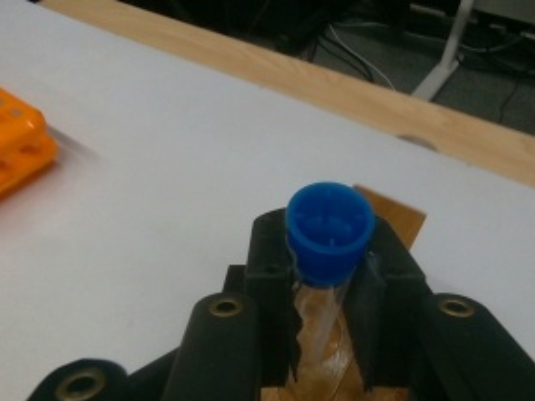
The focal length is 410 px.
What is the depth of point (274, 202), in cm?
29.5
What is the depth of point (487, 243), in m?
0.27
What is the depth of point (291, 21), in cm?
152.3
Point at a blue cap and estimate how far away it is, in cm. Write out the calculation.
Pixel: (329, 209)
Opposite edges: (329, 183), (329, 284)
Apparent size = 284 - 183 = 101 px
Actual size ~ 2.1 cm
Depth = focal length * actual size / apparent size = 410 * 2.1 / 101 = 8.5 cm
